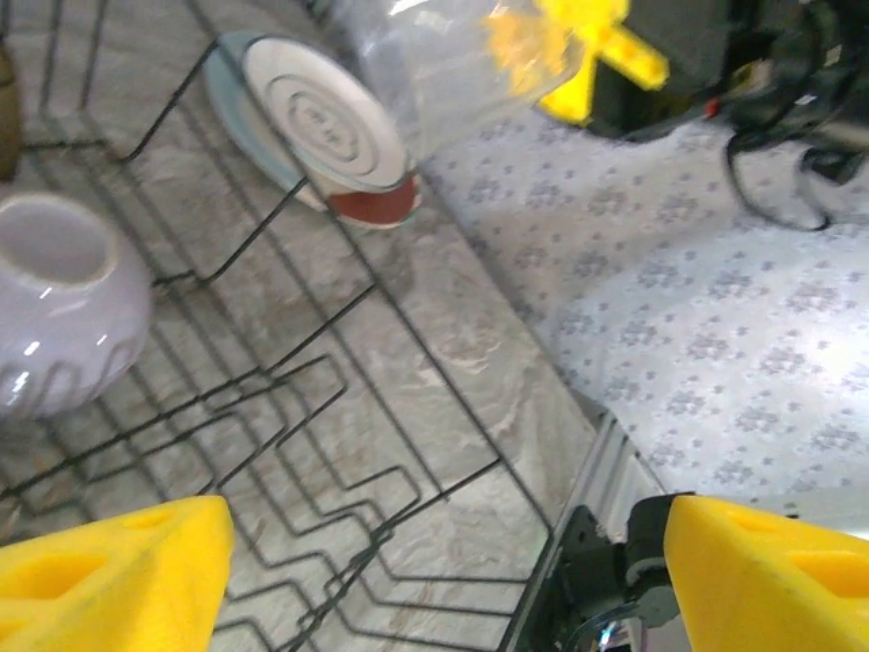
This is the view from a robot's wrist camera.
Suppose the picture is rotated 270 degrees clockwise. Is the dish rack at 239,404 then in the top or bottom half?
bottom
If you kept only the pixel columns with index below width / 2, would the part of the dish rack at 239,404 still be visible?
yes
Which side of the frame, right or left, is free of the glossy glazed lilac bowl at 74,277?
right
